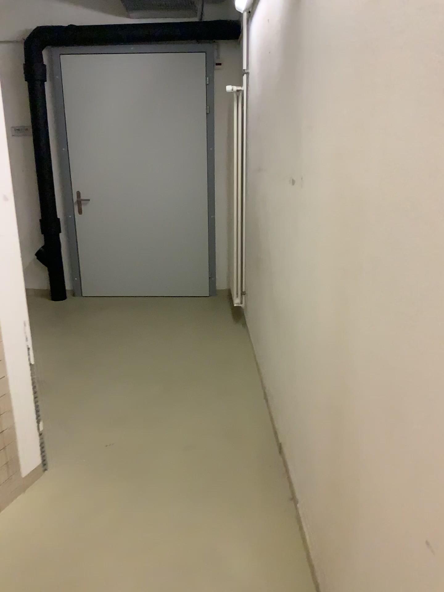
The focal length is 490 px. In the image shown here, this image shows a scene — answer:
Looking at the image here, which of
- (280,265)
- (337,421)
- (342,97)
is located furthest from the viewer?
(280,265)

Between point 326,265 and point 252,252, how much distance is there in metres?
2.00

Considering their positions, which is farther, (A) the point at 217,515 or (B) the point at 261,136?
(B) the point at 261,136

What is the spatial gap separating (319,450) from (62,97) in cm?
425

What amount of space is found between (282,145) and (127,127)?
9.49 ft

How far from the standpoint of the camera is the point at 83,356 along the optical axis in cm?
367

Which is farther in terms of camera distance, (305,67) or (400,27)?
(305,67)

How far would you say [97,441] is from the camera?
101 inches

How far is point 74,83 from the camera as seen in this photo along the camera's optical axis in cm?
459

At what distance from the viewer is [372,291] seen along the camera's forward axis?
3.53ft

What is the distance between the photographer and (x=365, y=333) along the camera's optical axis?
3.68ft

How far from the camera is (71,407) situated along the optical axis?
292cm

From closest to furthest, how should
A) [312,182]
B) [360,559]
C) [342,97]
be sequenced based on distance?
[360,559] < [342,97] < [312,182]

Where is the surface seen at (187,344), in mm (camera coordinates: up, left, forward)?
(-435, 267, 3883)

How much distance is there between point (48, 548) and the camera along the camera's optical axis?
187 cm

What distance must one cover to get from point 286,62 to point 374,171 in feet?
4.04

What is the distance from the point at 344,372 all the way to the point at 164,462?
1398 mm

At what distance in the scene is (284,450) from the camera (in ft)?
7.39

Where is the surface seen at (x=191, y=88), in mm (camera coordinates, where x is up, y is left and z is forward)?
(1880, 271, 4582)

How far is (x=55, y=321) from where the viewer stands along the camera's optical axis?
4.44 metres

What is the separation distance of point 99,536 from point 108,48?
13.3 feet

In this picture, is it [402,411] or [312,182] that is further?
[312,182]

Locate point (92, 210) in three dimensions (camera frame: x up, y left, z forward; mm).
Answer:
(789, 1283, 4902)
